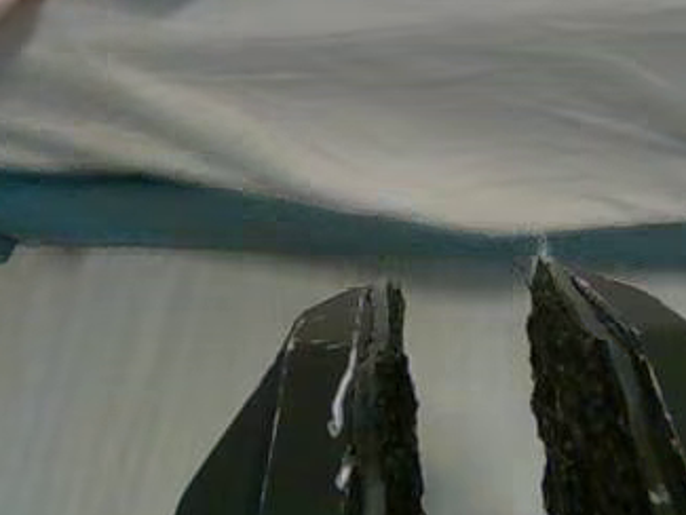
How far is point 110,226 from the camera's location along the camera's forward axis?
836 mm

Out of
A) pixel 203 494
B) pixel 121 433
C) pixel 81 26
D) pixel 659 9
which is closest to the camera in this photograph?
pixel 203 494

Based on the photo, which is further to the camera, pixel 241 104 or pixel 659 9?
pixel 241 104

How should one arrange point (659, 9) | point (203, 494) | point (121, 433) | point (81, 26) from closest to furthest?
point (203, 494) < point (659, 9) < point (81, 26) < point (121, 433)

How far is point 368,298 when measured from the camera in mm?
94

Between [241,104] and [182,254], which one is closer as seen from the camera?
[241,104]

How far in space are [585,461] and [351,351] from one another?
0.080ft

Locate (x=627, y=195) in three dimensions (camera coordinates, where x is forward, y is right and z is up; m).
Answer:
(0.477, 0.160, 0.035)

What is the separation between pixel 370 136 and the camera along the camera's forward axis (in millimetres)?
479

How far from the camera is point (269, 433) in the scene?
74mm

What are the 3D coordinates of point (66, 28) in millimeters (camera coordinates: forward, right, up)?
(461, -147, 122)

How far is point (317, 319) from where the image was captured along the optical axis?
3.53 inches

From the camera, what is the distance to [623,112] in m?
0.42

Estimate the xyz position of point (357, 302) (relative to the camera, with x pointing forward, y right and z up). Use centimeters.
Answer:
(9.3, 0.2, -0.5)

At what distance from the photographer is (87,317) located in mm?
925

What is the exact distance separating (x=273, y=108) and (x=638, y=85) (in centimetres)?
19.6

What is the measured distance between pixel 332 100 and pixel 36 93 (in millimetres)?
190

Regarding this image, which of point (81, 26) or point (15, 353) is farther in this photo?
point (15, 353)

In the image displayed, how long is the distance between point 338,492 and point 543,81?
1.201 feet

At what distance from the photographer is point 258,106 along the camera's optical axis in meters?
0.48

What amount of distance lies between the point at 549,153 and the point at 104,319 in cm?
59.4

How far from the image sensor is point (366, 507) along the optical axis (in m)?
0.07

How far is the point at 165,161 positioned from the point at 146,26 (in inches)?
4.89
